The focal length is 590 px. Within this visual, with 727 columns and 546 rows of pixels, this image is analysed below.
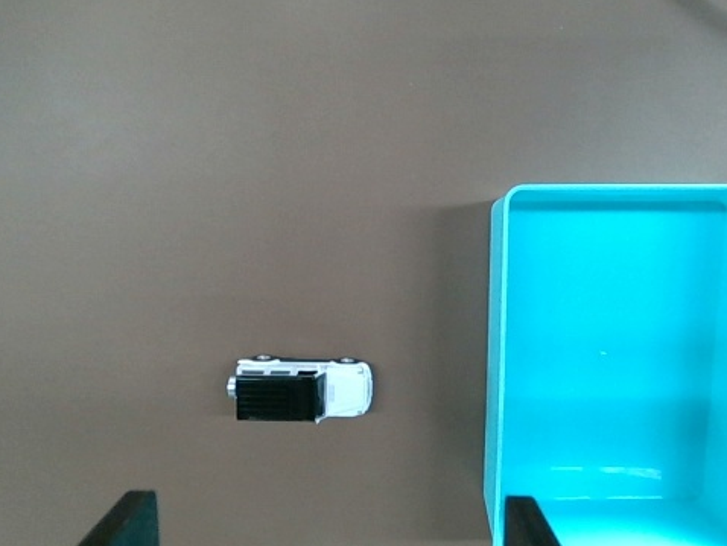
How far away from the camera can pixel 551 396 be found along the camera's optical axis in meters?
0.57

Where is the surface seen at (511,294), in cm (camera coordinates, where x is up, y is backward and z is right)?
(-2.1, -56.0, 14.2)

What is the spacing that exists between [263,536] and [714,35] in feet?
2.11

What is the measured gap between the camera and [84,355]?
574mm

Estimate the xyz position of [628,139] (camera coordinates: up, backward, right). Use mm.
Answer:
(123, -539, 245)

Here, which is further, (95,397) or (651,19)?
(95,397)

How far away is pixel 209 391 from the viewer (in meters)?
0.58

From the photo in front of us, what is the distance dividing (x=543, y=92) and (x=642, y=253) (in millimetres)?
178

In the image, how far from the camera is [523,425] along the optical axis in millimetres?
574

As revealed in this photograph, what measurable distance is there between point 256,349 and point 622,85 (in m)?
0.42

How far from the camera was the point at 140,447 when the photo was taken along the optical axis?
0.58m

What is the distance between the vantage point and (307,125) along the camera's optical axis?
1.787 feet

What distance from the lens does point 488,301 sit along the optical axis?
0.56m

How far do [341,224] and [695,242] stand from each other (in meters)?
0.34

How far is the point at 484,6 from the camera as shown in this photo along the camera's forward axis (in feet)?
1.74

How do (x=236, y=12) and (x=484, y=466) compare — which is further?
(x=484, y=466)

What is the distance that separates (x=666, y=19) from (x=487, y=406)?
392 mm

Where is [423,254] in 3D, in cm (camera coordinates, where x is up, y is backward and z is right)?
(1.7, -55.7, 5.7)

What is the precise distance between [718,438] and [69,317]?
64.2cm

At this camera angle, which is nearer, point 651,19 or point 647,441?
point 651,19

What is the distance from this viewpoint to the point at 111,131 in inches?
21.60
